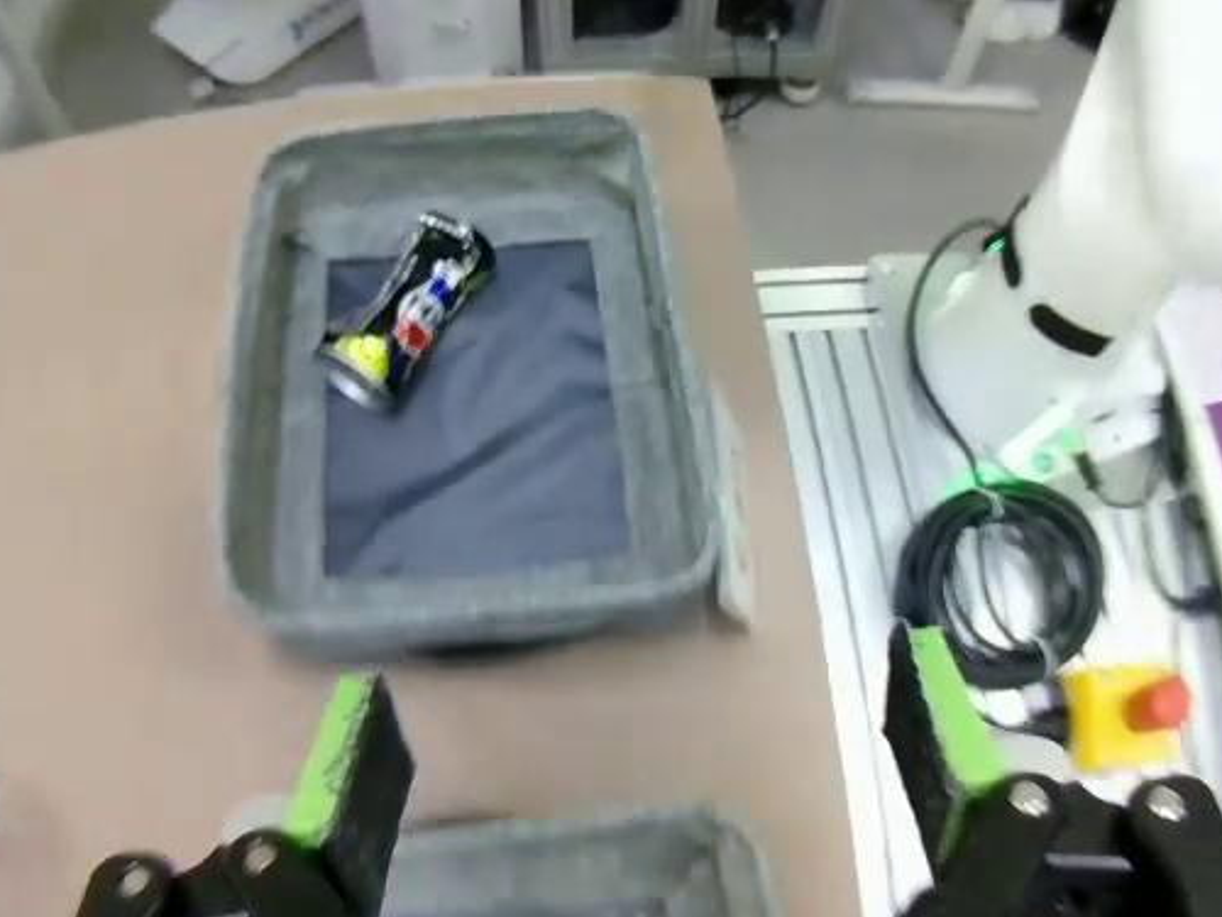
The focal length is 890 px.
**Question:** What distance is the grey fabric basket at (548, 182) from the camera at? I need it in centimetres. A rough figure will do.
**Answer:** 53 centimetres

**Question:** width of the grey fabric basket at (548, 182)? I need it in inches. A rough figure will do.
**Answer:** 9 inches

